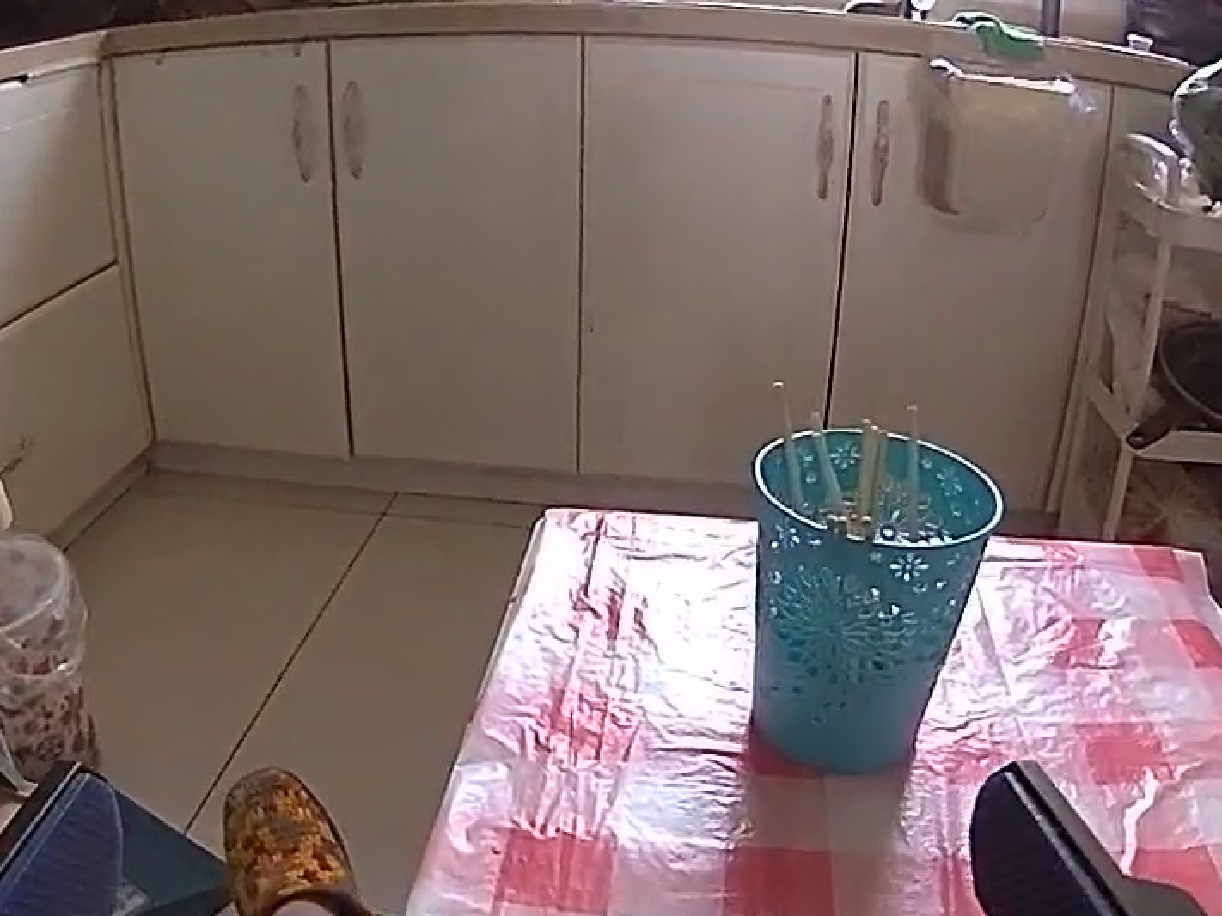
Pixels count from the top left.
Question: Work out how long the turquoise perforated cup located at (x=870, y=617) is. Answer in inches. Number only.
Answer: 7.8

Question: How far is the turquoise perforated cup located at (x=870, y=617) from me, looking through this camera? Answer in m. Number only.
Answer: 0.506

